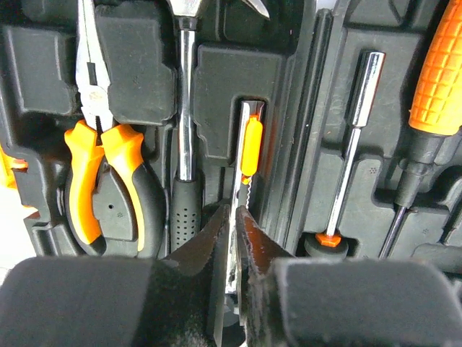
The distance from the fingertips to the black case seen at 292,61 is 7.8 centimeters.
The distance from the fingertips to the thick screwdriver seen at 435,119 is 10.5 centimeters.
